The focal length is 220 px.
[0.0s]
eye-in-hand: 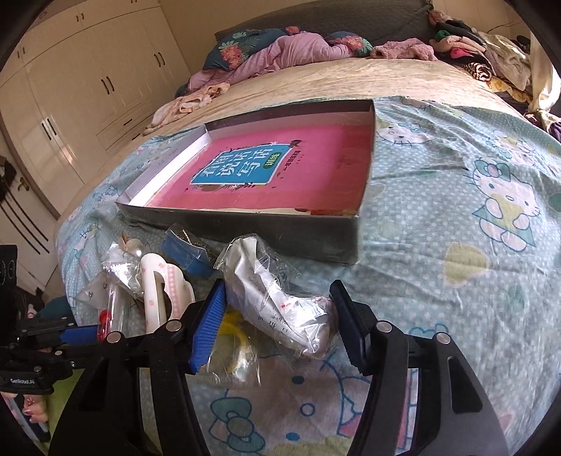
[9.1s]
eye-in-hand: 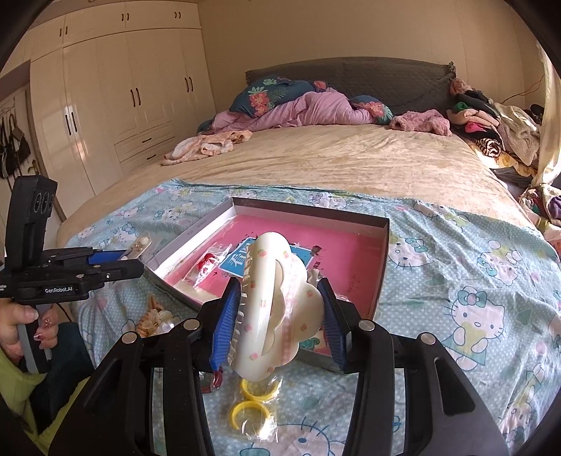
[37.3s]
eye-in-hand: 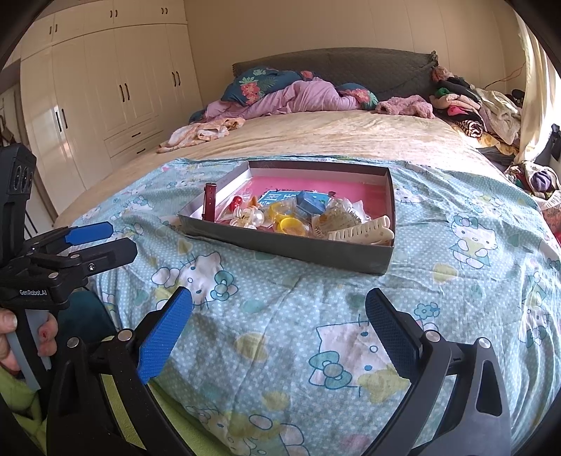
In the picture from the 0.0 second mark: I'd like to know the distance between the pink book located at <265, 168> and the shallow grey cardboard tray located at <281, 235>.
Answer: about 120 mm
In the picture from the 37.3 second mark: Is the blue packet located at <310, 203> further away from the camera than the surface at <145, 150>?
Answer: no
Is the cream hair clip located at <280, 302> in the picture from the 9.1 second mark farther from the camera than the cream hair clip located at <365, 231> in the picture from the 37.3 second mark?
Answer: no
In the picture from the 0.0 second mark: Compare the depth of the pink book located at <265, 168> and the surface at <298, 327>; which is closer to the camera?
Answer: the surface at <298, 327>
